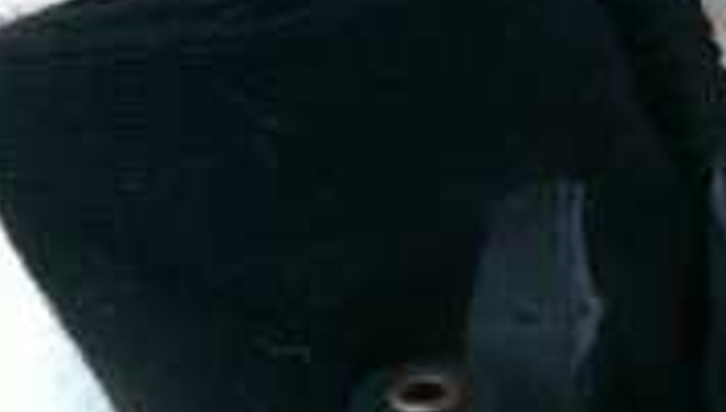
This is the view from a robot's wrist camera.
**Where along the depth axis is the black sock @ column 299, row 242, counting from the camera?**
Its depth is about 77 mm.

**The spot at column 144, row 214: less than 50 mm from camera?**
No.

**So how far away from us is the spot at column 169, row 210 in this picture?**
It's about 74 mm away.

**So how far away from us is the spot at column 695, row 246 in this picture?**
I'd say 90 mm.

